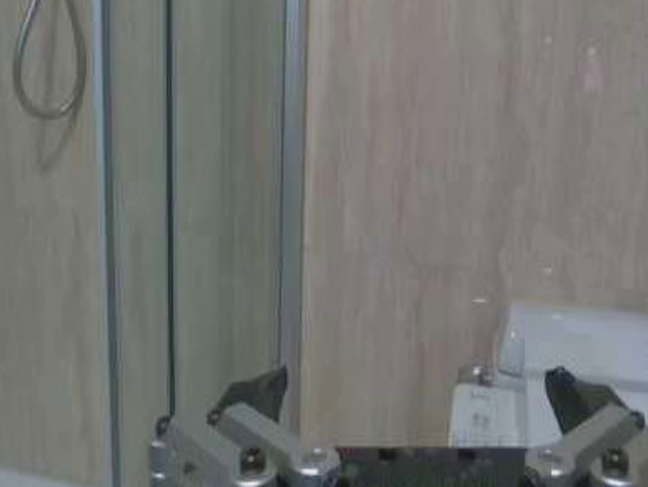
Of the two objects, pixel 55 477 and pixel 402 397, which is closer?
pixel 402 397

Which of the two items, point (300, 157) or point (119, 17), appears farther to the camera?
point (300, 157)

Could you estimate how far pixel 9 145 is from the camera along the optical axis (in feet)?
3.768

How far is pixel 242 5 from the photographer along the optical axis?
0.806 m

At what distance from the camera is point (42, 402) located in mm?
1203

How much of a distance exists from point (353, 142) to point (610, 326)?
18.72 inches

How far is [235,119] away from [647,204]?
2.175ft

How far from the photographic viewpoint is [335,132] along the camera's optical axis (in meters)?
0.956

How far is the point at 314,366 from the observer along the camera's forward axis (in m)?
0.996

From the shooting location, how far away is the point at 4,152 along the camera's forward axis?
115.3 cm

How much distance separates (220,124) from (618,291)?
0.663m

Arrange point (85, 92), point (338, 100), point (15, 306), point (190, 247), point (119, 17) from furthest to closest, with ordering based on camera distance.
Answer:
point (15, 306) > point (85, 92) > point (338, 100) > point (190, 247) > point (119, 17)

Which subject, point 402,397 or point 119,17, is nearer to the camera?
point 119,17

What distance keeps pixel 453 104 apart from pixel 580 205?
0.816 feet

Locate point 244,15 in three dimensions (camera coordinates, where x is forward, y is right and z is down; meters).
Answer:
(0.816, -0.120, -0.256)

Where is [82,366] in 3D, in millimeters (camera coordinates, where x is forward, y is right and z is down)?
(1163, -486, 184)

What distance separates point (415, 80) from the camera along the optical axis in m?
0.907

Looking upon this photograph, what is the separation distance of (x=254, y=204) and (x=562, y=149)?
51.7 cm

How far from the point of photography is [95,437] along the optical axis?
114.9 cm

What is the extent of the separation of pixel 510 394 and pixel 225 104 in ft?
1.558

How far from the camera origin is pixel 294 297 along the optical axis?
39.45 inches

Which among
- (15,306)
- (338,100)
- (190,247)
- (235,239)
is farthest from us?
(15,306)

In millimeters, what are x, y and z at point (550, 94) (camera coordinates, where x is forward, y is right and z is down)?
(847, 372, -186)
